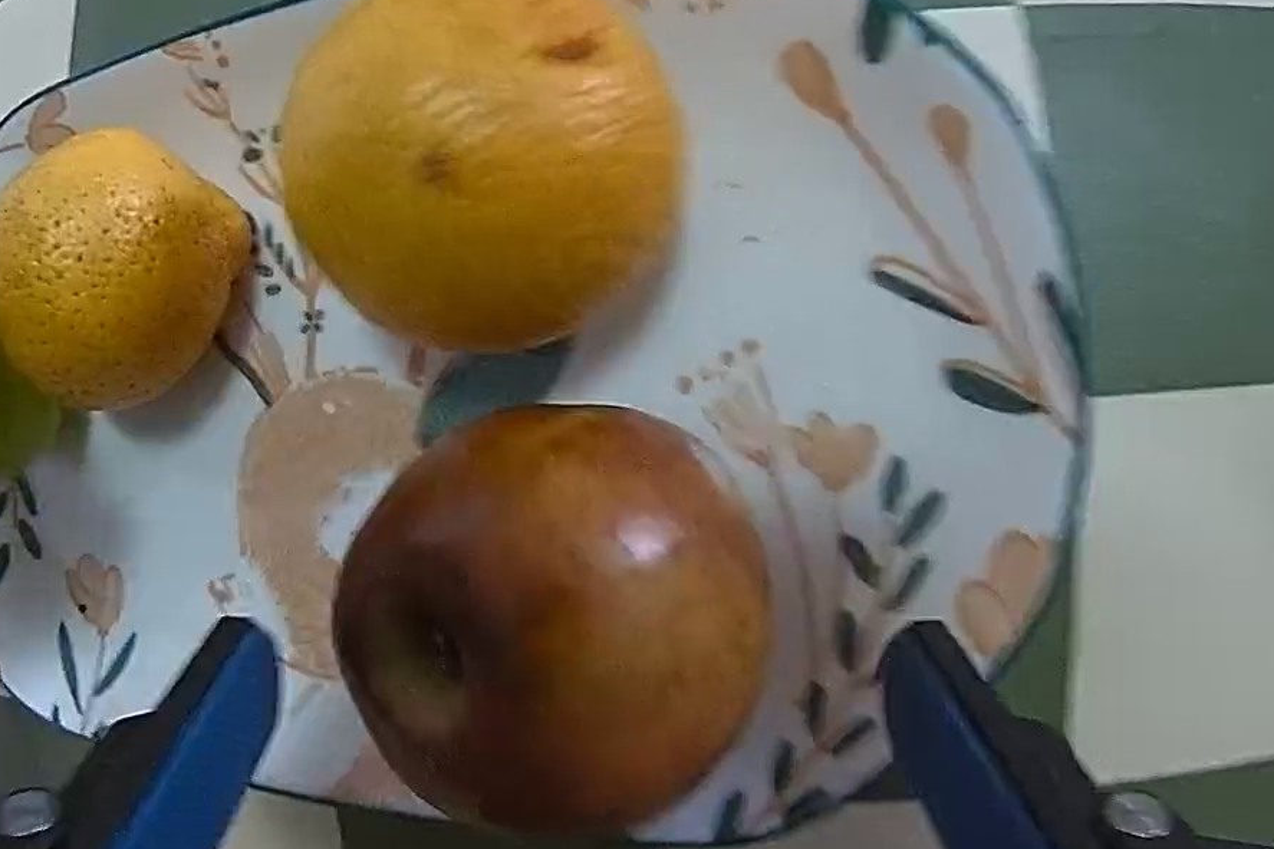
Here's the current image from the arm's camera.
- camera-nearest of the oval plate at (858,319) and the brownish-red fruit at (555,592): The brownish-red fruit
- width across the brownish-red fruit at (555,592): 0.068 m
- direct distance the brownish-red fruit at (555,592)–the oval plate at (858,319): 0.082 m
